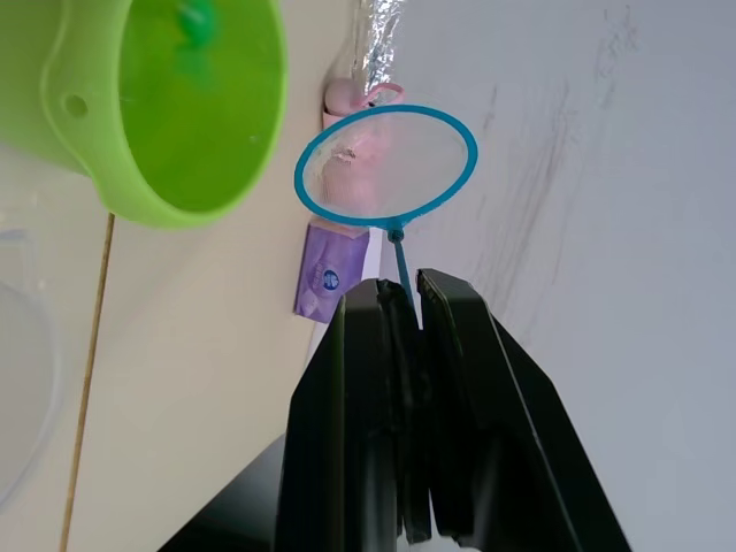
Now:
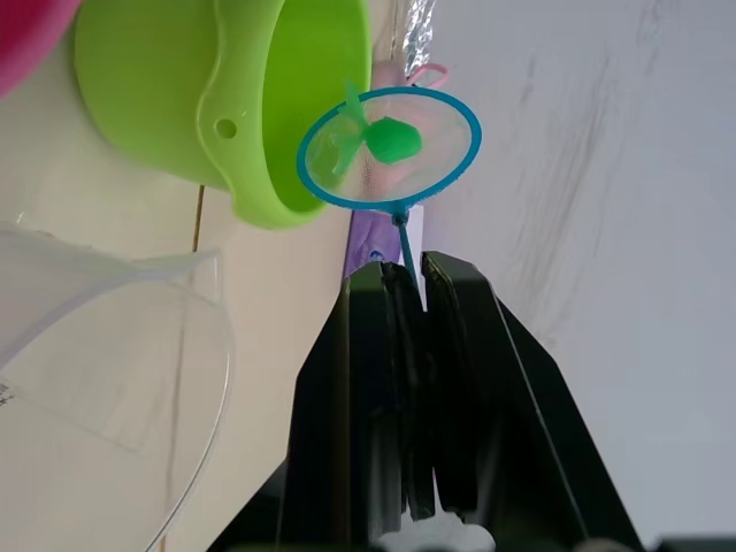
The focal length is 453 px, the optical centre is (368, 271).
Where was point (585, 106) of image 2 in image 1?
[545, 136]
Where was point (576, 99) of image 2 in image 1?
[537, 128]
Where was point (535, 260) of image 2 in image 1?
[494, 286]
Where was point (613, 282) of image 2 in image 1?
[570, 311]
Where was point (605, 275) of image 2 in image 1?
[562, 304]
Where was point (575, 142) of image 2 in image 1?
[535, 170]
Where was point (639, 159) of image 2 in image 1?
[596, 190]
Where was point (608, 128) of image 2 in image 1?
[567, 158]
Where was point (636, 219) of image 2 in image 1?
[593, 249]
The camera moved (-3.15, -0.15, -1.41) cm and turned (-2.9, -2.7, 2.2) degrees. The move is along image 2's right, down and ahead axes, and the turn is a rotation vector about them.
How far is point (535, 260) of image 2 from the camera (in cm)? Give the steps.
In image 1: (494, 286)
Lens distortion: small
Corrected for the turn = (494, 286) rotated by (2.9, 2.7, -2.2) degrees = (517, 258)
Shift in x = 517 − 535 = -18 px
Pixels from centre = 517 − 368 = 149 px
Depth = (focal length × move right − pixels from centre × move ahead) ÷ shift = (453 × (-3.15) − 149 × (-1.41)) ÷ (-18) = (-1426.95 − (-210.09)) ÷ (-18) = -1216.86 ÷ (-18) = 67.6 cm
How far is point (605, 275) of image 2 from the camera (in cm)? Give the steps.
In image 1: (562, 304)
Lens distortion: small
Corrected for the turn = (562, 304) rotated by (2.9, 2.7, -2.2) degrees = (588, 273)
Shift in x = 588 − 605 = -17 px
Pixels from centre = 588 − 368 = 220 px
Depth = (focal length × move right − pixels from centre × move ahead) ÷ shift = (453 × (-3.15) − 220 × (-1.41)) ÷ (-17) = (-1426.95 − (-310.2)) ÷ (-17) = -1116.75 ÷ (-17) = 65.7 cm
